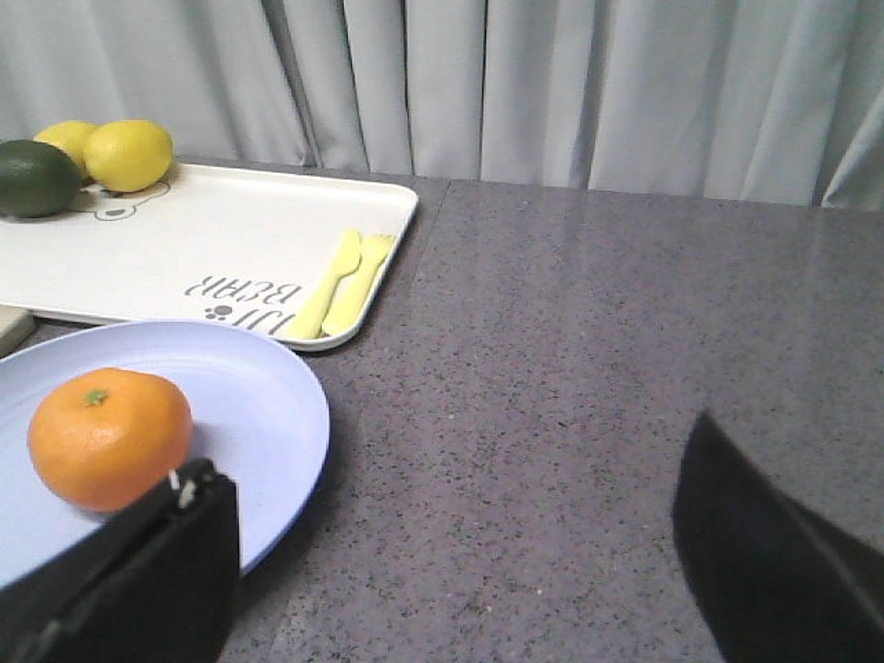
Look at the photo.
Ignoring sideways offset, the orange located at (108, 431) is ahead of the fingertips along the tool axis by 18 centimeters.
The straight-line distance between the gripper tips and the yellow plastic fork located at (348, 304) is 39 centimeters.
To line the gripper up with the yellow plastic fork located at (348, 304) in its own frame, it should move 7 centimeters left and 10 centimeters down.
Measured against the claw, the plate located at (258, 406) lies left.
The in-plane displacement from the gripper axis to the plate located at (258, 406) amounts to 11 centimeters left and 13 centimeters down.
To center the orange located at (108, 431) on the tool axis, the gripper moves 16 centimeters left and 9 centimeters down.
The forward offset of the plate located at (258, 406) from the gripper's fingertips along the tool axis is 27 centimeters.
